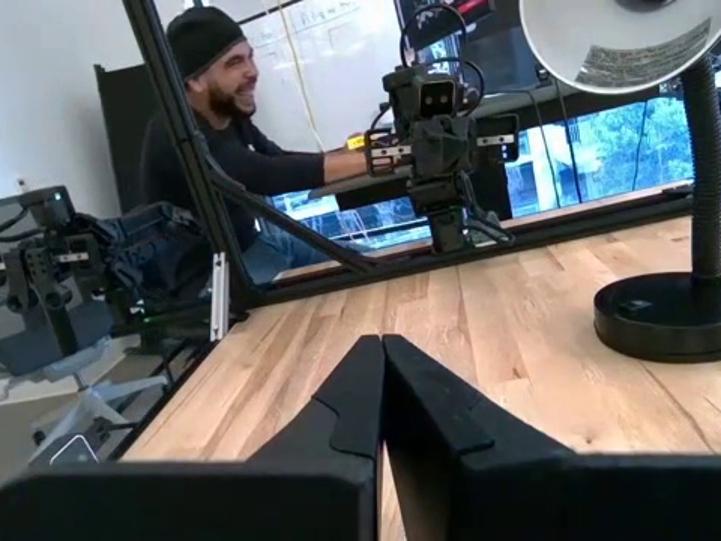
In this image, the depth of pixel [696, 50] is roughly 12.2 inches.
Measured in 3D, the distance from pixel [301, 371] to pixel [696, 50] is 17.5 inches.
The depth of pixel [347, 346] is 23.0 inches.
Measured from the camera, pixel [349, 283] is 31.0 inches away.
